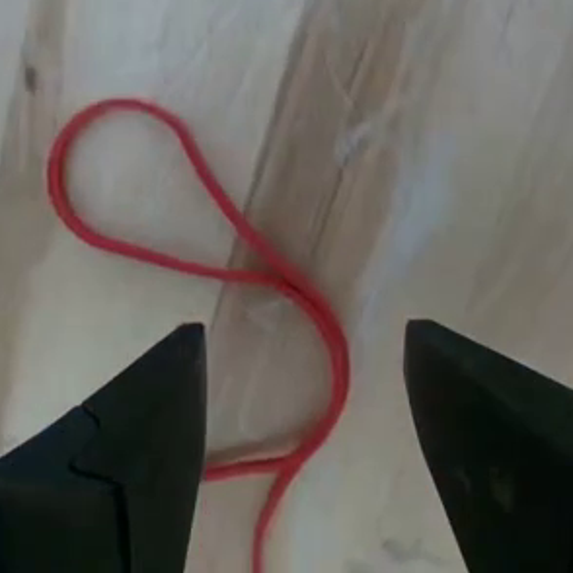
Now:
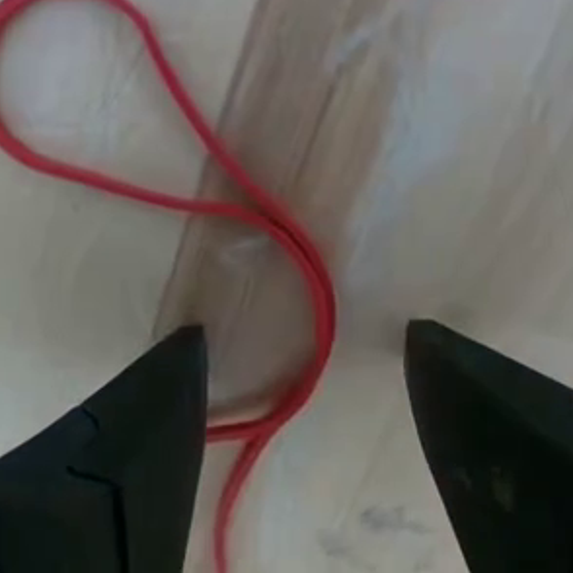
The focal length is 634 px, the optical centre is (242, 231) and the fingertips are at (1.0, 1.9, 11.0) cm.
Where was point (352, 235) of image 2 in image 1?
[363, 297]
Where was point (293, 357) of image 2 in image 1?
[315, 400]
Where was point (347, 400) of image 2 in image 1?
[366, 439]
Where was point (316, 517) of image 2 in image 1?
[342, 547]
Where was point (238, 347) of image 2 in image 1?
[267, 392]
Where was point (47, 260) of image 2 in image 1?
[108, 317]
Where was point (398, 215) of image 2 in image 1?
[398, 279]
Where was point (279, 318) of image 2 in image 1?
[302, 367]
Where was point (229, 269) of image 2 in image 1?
[257, 326]
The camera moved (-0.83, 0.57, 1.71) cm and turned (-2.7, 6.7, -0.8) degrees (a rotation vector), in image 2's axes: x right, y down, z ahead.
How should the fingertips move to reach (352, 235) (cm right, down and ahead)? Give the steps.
Same point in image 1: (363, 297)
Lens distortion: small
Corrected for the turn = (363, 297) rotated by (2.7, -6.7, 0.8) degrees = (286, 267)
Parallax in x = 286 - 352 = -66 px
Pixels from centre = 286 - 242 = 44 px
Depth = (focal length × move right - pixels from centre × move ahead) / parallax = (634 × (-0.83) - 44 × 1.71) / (-66) = (-526.22 - 75.24) / (-66) = -601.46 / (-66) = 9.1 cm
Right of the camera = (x - centre x) × depth / focal length = (352 - 242) × 9.1 / 634 = 1.6 cm
Down from the camera = (y - centre y) × depth / focal length = (235 - 231) × 9.1 / 634 = 0.1 cm
Offset = (right, down, depth) - fingertips = (1.6, 0.1, 9.1) - (1.0, 1.9, 11.0) = (0.6, -1.8, -1.9) cm
Would closing now pinch that exact spot? no
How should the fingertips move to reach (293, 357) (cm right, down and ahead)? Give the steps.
Same point in image 1: (315, 400)
Lens distortion: small
Corrected for the turn = (315, 400) rotated by (2.7, -6.7, 0.8) degrees = (238, 368)
Parallax in x = 238 - 293 = -55 px
Pixels from centre = 238 - 242 = -4 px
Depth = (focal length × move right - pixels from centre × move ahead) / parallax = (634 × (-0.83) - (-4) × 1.71) / (-55) = (-526.22 - (-6.84)) / (-55) = -519.38 / (-55) = 9.4 cm
Right of the camera = (x - centre x) × depth / focal length = (293 - 242) × 9.4 / 634 = 0.8 cm
Down from the camera = (y - centre y) × depth / focal length = (357 - 231) × 9.4 / 634 = 1.9 cm
Offset = (right, down, depth) - fingertips = (0.8, 1.9, 9.4) - (1.0, 1.9, 11.0) = (-0.2, 0.0, -1.6) cm
Would closing now pinch that exact spot? yes
